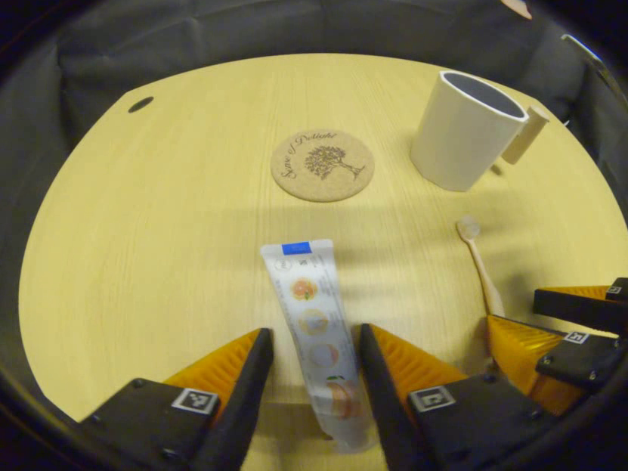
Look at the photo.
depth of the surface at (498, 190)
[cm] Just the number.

20.7

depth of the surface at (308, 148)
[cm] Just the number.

22.9

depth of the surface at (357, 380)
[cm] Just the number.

13.2

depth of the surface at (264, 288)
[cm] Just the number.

16.9

